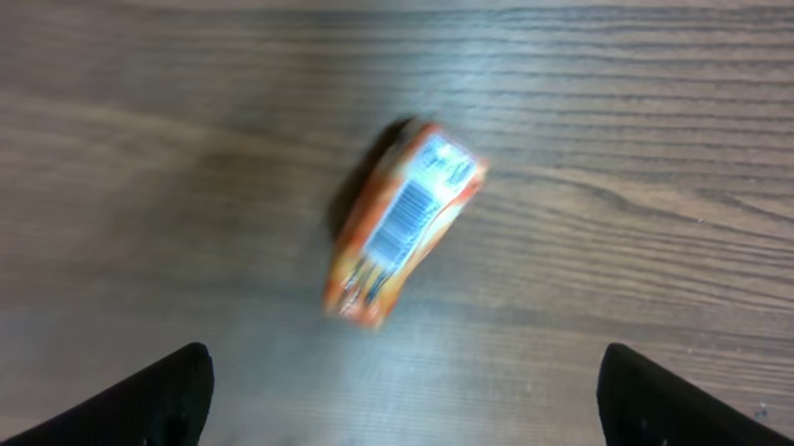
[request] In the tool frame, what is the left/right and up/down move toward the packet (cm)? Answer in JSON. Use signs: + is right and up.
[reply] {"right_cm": 1.0, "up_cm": 2.9}
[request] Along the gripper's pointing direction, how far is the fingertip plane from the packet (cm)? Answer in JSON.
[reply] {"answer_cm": 5.2}
